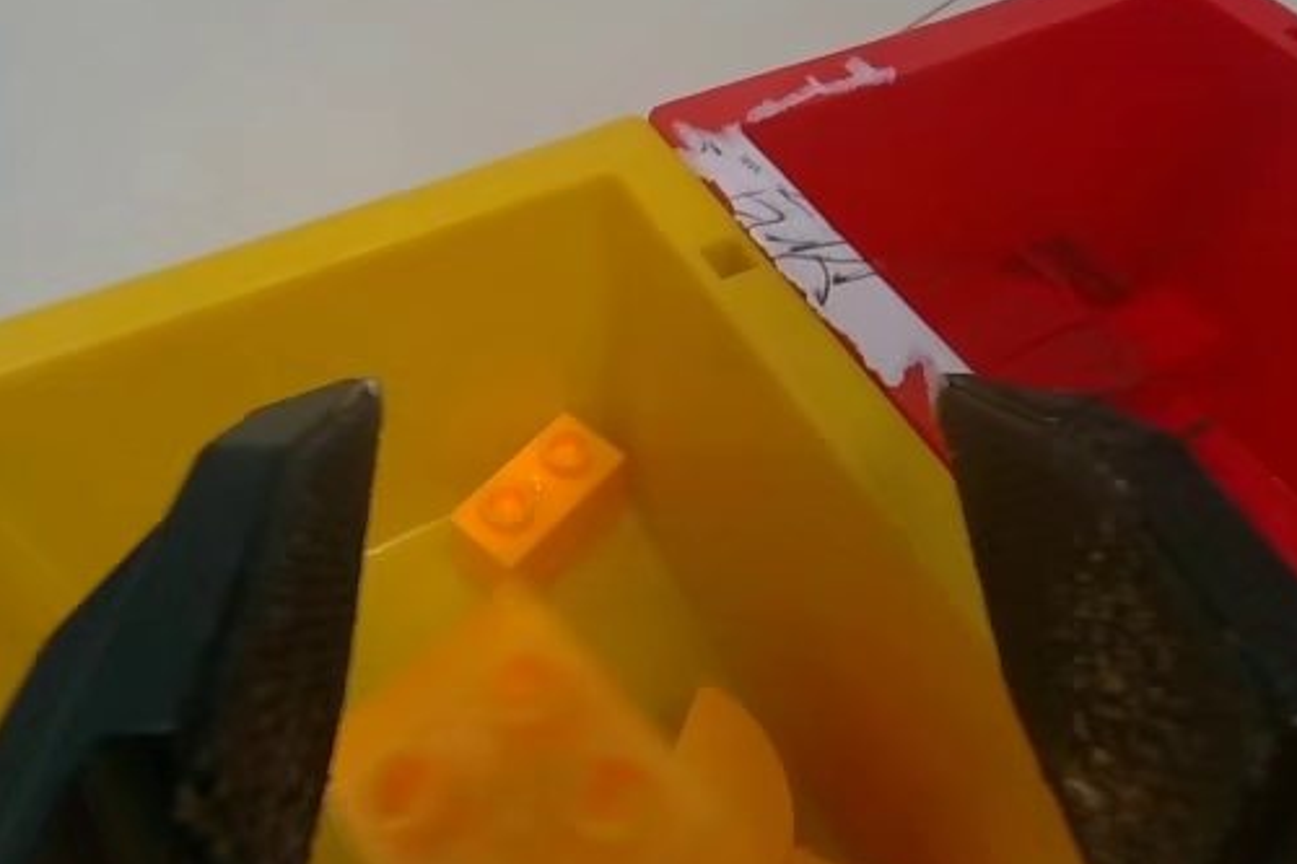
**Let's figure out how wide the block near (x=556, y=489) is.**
Roughly 2 cm.

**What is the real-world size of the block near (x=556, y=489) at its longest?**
I'd put the block near (x=556, y=489) at 3 cm.

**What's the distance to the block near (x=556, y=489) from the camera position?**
The block near (x=556, y=489) sits about 19 cm away.

